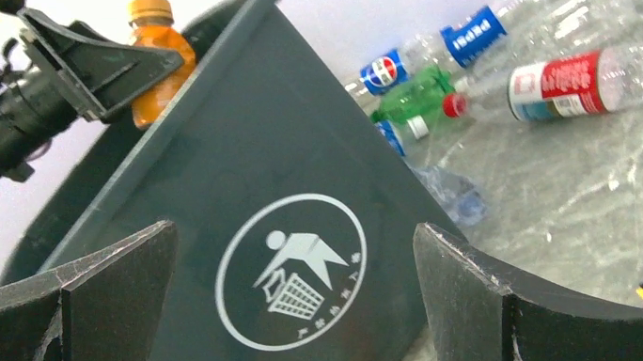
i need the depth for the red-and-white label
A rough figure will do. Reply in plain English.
The red-and-white label lies at roughly 43 centimetres from the camera.
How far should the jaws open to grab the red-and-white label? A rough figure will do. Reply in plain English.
Side to side, the width of the red-and-white label is about 6 centimetres.
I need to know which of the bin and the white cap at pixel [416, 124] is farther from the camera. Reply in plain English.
Comparing how far the bin and the white cap at pixel [416, 124] are from the camera, the farther is the white cap.
